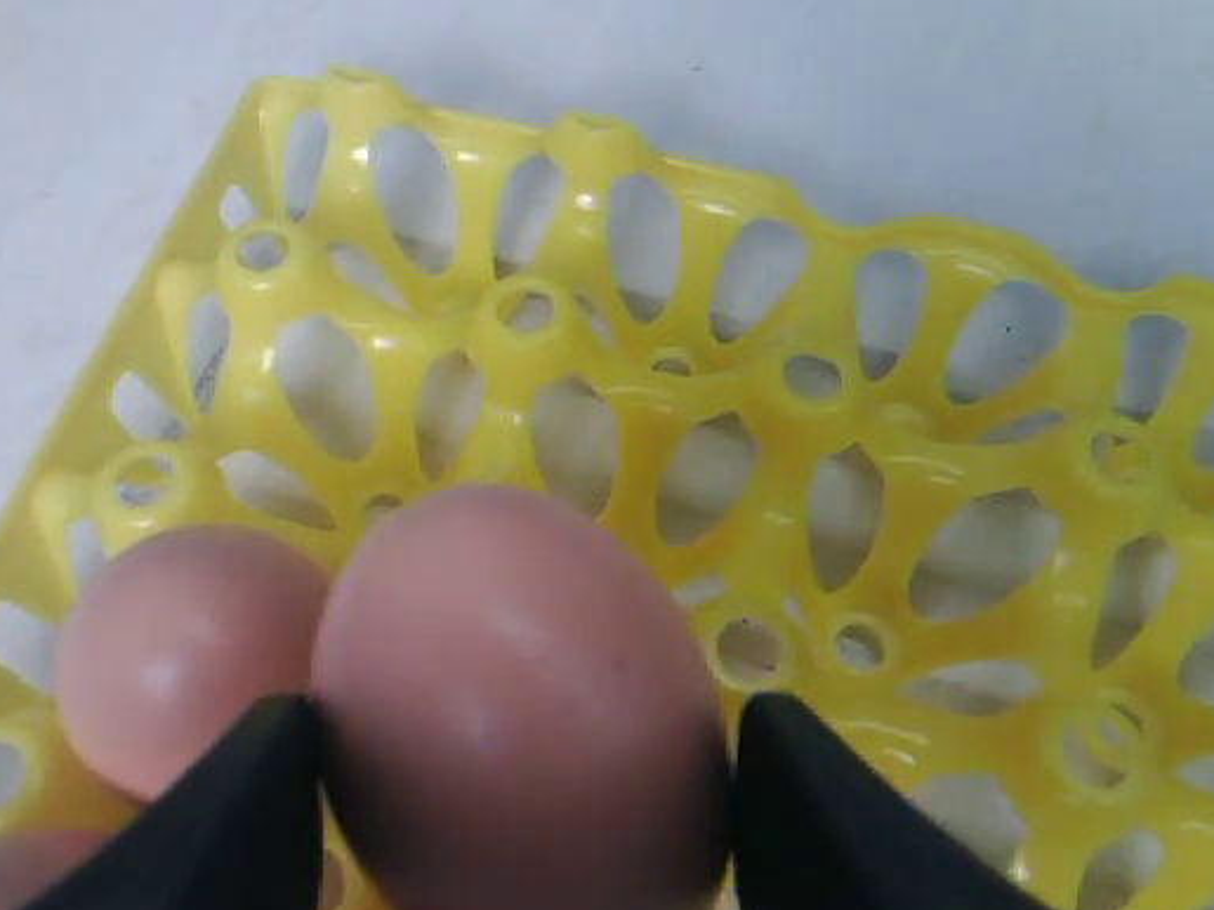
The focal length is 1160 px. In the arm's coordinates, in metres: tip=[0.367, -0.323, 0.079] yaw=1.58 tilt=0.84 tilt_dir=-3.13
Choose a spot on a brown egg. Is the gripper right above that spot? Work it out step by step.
Brown egg: pixel (512, 682)
Spot straight below the gripper: (528, 784)
Offset right in the image ≈ -0.002 m
Offset up in the image ≈ 0.006 m
Image right, in the arm's axes = (cos(yaw), sin(yaw)) = (cos(1.58), sin(1.58)) = (-0.009, 1.000)
Image up, in the arm's axes = (-sin(yaw), cos(yaw)) = (-1.000, -0.009)
Move = offset right × image right + offset up × image up = -0.002 × (-0.009, 1.000) + 0.006 × (-1.000, -0.009) = (-0.006, -0.002) m
Goal = tip + move = (0.367, -0.323) + (-0.006, -0.002) = (0.361, -0.325) m
Distance to move = √((-0.006)² + (-0.002)²) = 0.006 m
Lined up (within 0.02 m)? 0.006 < 0.02, so yes
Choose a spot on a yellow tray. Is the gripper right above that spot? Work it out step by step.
Yellow tray: pixel (944, 482)
Spot straight below the gripper: (528, 784)
Offset right in the image ≈ 0.071 m
Offset up in the image ≈ 0.063 m
Image right, in the arm's axes = (cos(yaw), sin(yaw)) = (cos(1.58), sin(1.58)) = (-0.009, 1.000)
Image up, in the arm's axes = (-sin(yaw), cos(yaw)) = (-1.000, -0.009)
Move = offset right × image right + offset up × image up = 0.071 × (-0.009, 1.000) + 0.063 × (-1.000, -0.009) = (-0.064, 0.070) m
Goal = tip + move = (0.367, -0.323) + (-0.064, 0.070) = (0.303, -0.253) m
Distance to move = √((-0.064)² + 0.070²) = 0.095 m
Lined up (within 0.02 m)? 0.095 ≥ 0.02, so no
